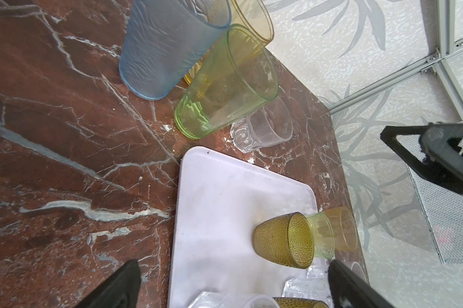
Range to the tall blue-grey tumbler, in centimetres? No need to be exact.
16

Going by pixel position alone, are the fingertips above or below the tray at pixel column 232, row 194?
Below.

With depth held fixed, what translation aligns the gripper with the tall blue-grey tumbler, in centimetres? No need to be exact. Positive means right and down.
-5, -11

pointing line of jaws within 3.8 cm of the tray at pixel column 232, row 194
No.

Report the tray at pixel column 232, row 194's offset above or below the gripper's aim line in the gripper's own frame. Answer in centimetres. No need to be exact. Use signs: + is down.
9

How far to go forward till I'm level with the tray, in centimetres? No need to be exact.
20

